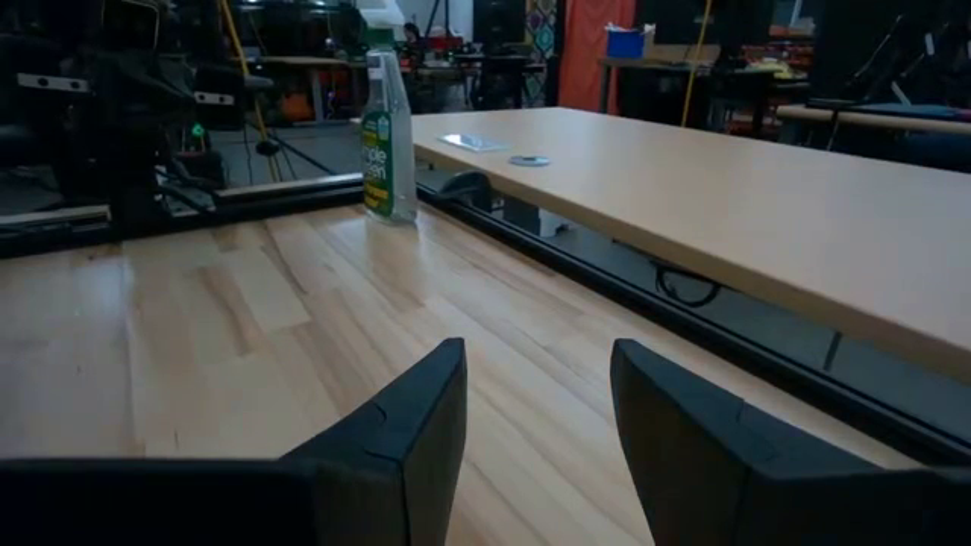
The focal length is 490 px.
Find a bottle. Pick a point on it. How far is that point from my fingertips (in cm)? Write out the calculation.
Where the fingertips would meet: pixel (537, 359), depth ≈ 10.9 cm
Bottle: pixel (386, 119), depth ≈ 59.8 cm
Forward = object depth - fingertip depth = 59.8 - 10.9 = 48.9 cm
Right of the fingertips ≈ -13.7 cm
Down from the fingertips ≈ -20.9 cm
Total distance = √(forward² + right² + down²) = √(48.9² + (-13.7)² + (-20.9)²) = 54.9 cm
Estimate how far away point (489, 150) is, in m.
0.925
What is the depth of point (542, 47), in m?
3.814
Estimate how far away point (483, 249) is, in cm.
59.1
